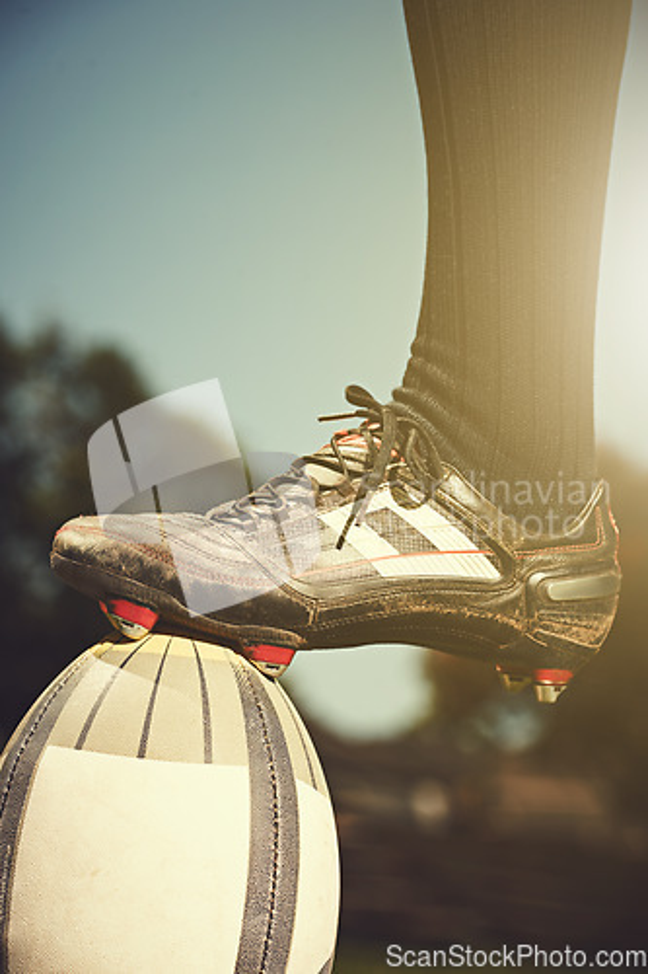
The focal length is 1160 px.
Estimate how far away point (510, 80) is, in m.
0.556
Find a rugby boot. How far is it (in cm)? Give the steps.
Location: (360, 561)
Endpoints: (53, 550), (617, 573)
Size in pixels = √((617 - 53)² + (573 - 550)²) = 564 px
Actual size ≈ 29.0 cm
Distance = focal length × actual size / size in pixels = 1160 × 29.0 / 564 = 59.6 cm
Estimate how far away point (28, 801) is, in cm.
60.9
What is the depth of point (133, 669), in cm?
63.9
